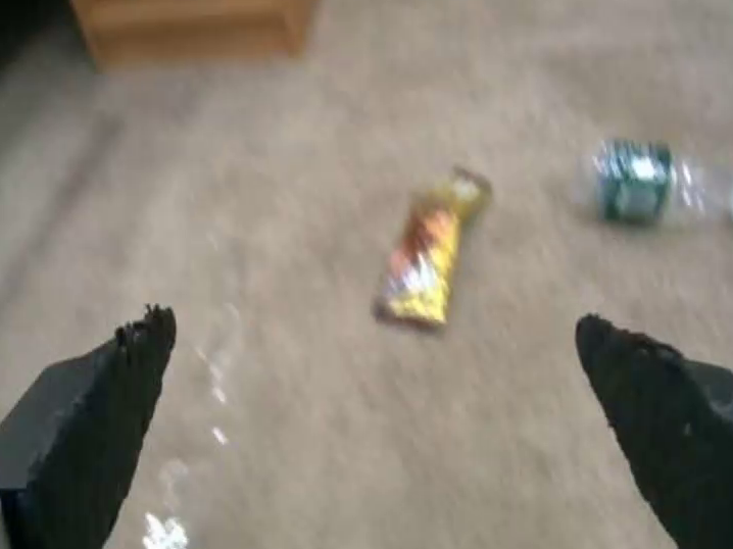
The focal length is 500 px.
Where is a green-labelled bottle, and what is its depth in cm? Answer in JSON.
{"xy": [670, 185], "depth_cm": 50.6}
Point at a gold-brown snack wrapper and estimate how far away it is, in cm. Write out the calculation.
Location: (431, 249)
Opposite edges: (401, 234), (458, 253)
Apparent span = sqrt((458 - 401)^2 + (253 - 234)^2) = 60 px
Real span: about 6.6 cm
Distance from the camera = focal length * real span / apparent span = 500 * 6.6 / 60 = 55.0 cm
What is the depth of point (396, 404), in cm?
46.9
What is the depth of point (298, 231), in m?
0.61
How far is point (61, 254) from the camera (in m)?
0.66
